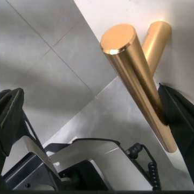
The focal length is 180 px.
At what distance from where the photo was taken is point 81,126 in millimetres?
937

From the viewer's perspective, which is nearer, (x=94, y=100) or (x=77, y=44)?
(x=77, y=44)

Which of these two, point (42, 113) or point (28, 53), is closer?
point (28, 53)

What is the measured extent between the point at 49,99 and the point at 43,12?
0.397m

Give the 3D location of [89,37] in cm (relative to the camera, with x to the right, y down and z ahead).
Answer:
(-3.2, -23.8, 69.3)

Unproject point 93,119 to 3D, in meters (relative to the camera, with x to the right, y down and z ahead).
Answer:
(-0.021, 0.116, 0.917)

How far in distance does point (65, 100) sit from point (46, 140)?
1.052 feet

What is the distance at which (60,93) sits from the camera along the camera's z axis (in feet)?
2.702

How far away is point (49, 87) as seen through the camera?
772 mm

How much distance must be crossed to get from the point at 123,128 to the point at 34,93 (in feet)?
1.427

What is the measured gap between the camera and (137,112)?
2.725ft

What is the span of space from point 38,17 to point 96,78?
0.402m

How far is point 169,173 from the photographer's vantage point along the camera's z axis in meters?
0.676

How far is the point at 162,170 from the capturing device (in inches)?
27.21

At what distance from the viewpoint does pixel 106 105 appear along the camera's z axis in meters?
0.910

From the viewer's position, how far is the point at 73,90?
848 millimetres
